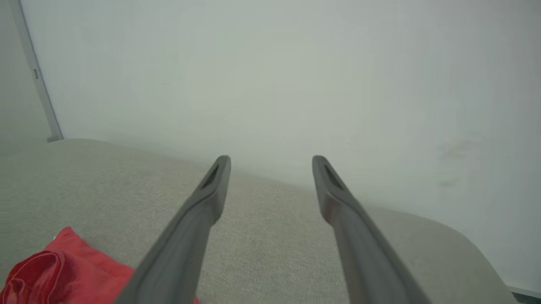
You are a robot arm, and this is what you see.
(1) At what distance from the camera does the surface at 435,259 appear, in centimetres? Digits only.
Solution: 33.4
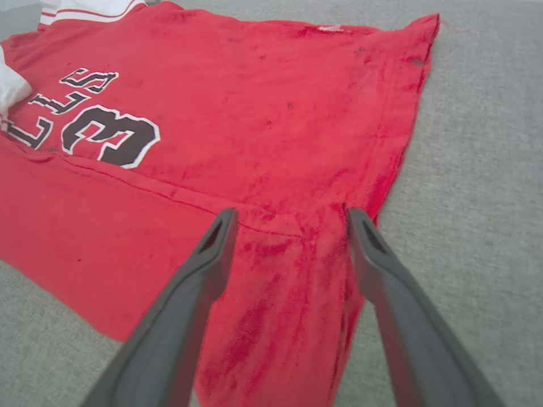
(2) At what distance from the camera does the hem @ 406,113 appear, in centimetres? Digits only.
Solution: 15.6
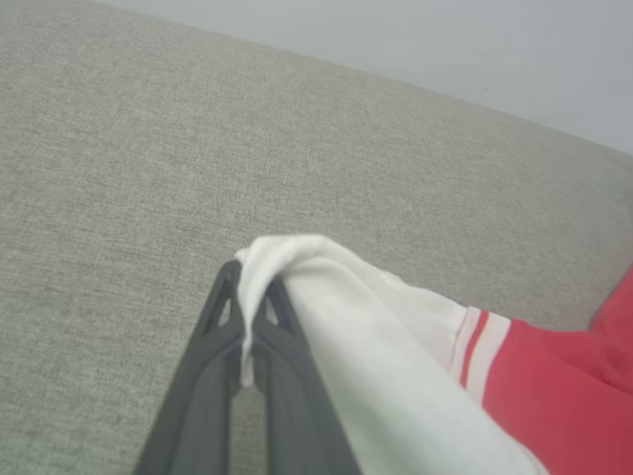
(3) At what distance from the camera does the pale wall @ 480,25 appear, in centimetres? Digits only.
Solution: 53.5
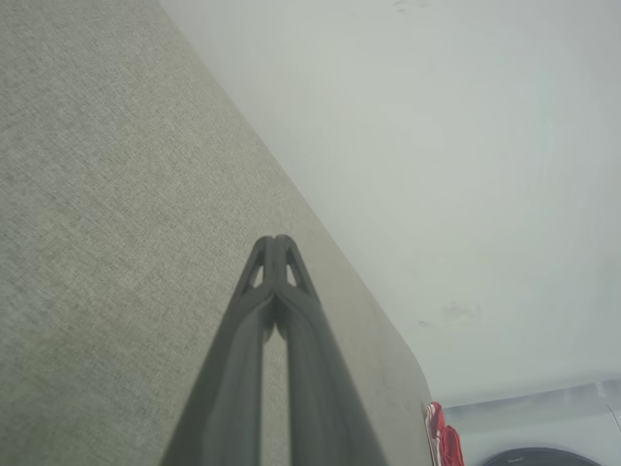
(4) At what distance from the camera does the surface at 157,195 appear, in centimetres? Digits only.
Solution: 21.2
